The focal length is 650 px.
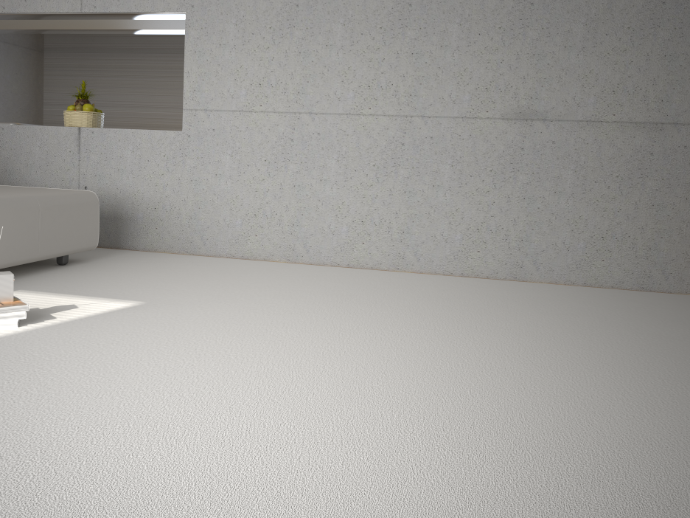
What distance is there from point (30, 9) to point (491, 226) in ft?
13.9

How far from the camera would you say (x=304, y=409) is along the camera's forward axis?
2.17m

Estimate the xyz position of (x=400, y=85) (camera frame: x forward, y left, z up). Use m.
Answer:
(4.84, -0.42, 1.31)

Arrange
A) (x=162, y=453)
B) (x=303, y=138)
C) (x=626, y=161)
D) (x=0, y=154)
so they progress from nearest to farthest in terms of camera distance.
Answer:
1. (x=162, y=453)
2. (x=626, y=161)
3. (x=303, y=138)
4. (x=0, y=154)

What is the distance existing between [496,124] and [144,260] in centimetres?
283

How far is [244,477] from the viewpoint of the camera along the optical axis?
1706 mm

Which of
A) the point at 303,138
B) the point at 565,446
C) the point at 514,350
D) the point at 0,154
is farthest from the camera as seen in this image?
the point at 0,154

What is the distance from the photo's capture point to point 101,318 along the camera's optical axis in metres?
3.20

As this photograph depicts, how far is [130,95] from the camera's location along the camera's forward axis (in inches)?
381

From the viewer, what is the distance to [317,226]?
5122 mm

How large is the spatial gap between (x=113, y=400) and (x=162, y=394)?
158mm

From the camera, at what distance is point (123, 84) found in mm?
9669

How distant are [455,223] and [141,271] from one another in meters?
2.31

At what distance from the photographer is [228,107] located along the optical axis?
514cm

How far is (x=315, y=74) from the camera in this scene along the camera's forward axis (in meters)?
4.96

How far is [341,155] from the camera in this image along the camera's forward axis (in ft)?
16.4

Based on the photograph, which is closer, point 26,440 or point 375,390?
point 26,440

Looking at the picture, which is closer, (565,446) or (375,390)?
(565,446)

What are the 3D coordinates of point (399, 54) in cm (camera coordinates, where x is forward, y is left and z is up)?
(481, -41, 153)

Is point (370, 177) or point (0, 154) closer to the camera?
point (370, 177)

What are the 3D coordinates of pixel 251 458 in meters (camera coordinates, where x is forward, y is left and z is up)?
(1.81, 0.26, -0.54)

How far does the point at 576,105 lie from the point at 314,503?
386 cm

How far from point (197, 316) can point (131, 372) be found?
0.90 meters
